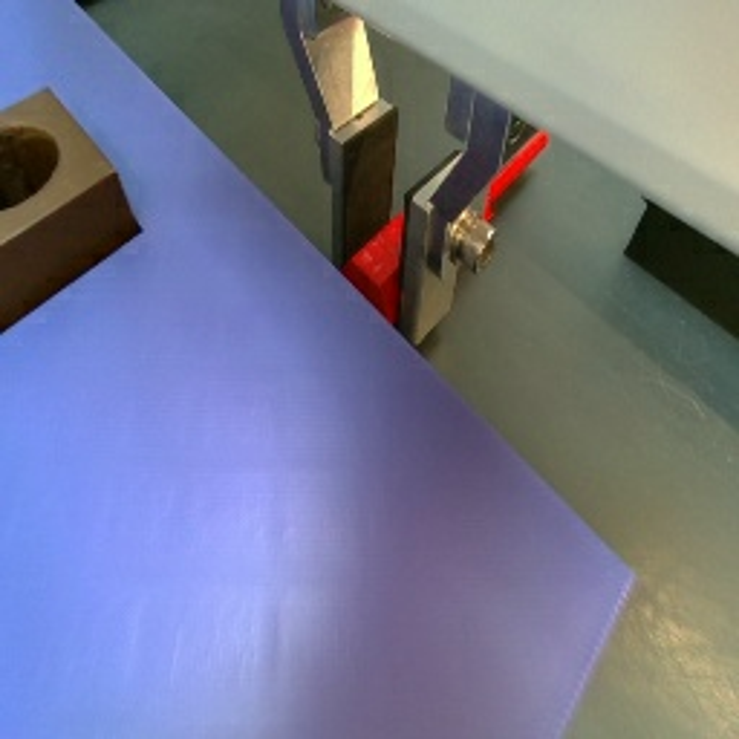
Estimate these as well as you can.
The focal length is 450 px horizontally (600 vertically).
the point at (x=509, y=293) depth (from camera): 0.161 metres.
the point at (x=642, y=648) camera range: 0.111 metres.
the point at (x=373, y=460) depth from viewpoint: 0.072 metres.
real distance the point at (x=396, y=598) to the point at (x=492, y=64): 0.061 metres.
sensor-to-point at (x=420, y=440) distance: 0.074 metres.
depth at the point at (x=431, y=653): 0.061 metres.
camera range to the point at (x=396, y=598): 0.063 metres.
